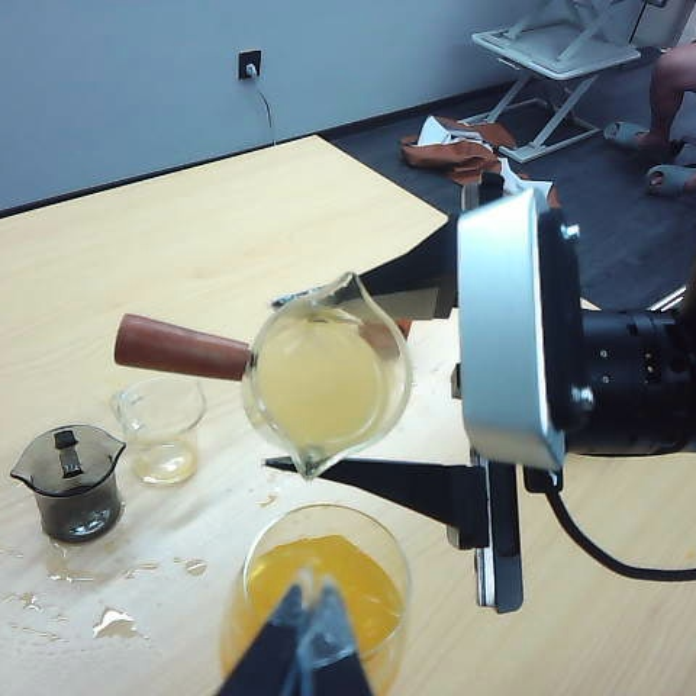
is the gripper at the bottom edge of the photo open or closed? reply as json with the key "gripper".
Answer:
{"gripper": "closed"}
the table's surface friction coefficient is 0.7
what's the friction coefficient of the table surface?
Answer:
0.7
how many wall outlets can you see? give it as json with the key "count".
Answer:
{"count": 1}
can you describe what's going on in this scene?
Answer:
a robot gripper is holding a clear glass pitcher with a brown handle and pale yellow liquid over a wooden table. other glass vessels and some spilled liquid are on the table. behind it there's a wall with an outlet, a grey folding stand and part of a person's legs.
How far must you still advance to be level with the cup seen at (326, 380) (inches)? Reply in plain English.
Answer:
Along the gripper's pointing direction, the cup seen at (326, 380) lies ahead of the fingertips by 5.6 inches.
